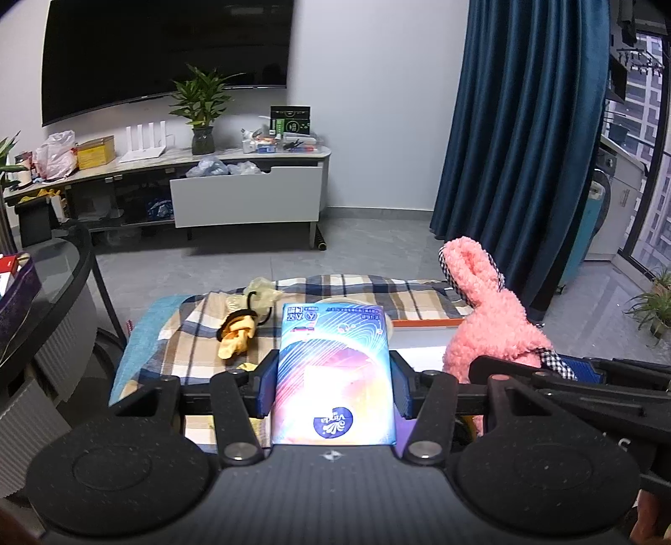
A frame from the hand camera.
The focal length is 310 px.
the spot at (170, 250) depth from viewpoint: 1.33 metres
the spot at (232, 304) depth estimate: 0.43 metres
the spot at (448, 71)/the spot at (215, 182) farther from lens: the spot at (448, 71)
